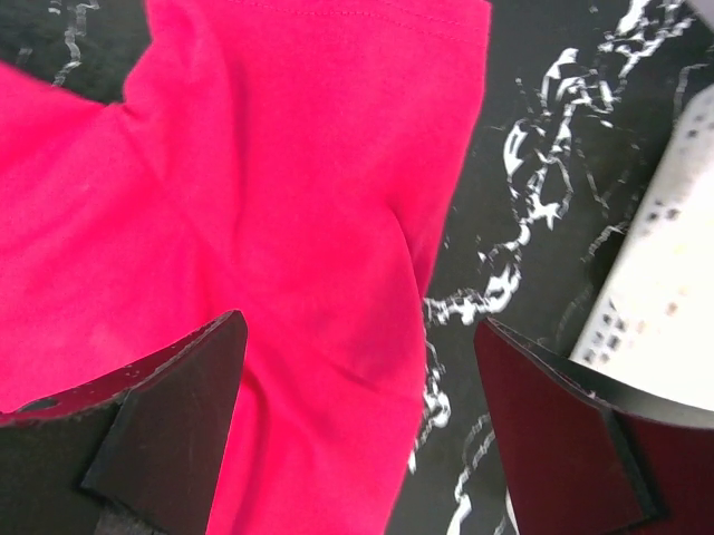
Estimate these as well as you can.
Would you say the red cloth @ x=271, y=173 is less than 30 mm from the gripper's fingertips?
No
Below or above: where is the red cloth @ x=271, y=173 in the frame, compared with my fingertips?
Above
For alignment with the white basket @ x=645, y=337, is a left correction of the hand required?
No
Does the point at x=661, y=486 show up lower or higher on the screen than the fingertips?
Lower
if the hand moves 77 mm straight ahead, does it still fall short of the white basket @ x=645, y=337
No
